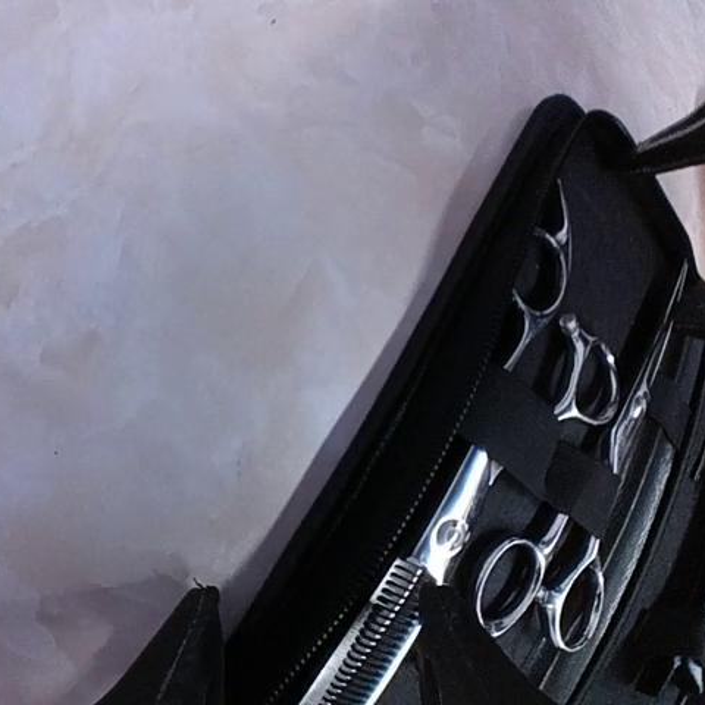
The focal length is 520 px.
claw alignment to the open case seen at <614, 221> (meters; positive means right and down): +0.103, -0.060
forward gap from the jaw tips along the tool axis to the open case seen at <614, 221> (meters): 0.096
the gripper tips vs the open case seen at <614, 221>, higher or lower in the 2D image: lower
